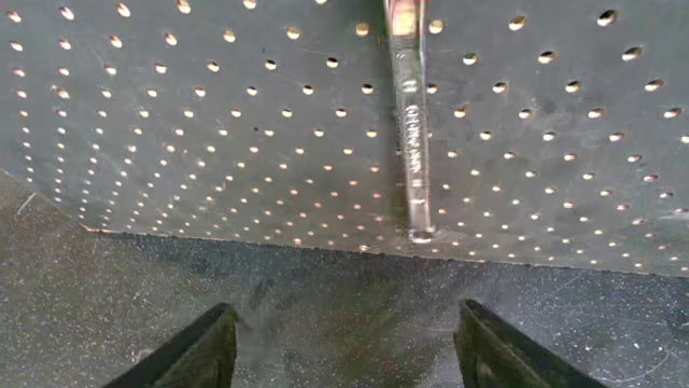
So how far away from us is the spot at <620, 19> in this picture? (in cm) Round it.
11
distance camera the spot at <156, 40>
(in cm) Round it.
14
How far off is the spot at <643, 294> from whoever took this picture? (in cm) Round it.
23
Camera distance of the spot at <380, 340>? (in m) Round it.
0.24
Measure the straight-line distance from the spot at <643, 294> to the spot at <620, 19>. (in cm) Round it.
21
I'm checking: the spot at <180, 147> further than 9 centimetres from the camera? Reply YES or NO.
YES
